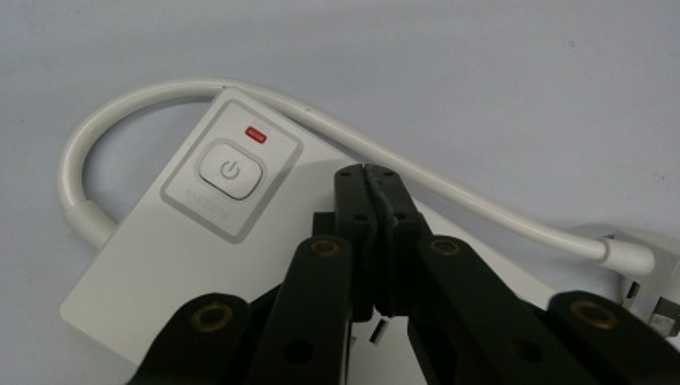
**Question:** Can you see a round power button? Format: JSON
**Answer:** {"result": true}

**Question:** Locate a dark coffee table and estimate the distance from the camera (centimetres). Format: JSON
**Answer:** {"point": null, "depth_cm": null}

**Question:** Pixel 618,98 or pixel 52,345: which one is nearer the camera? Format: JSON
**Answer:** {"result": "pixel 52,345"}

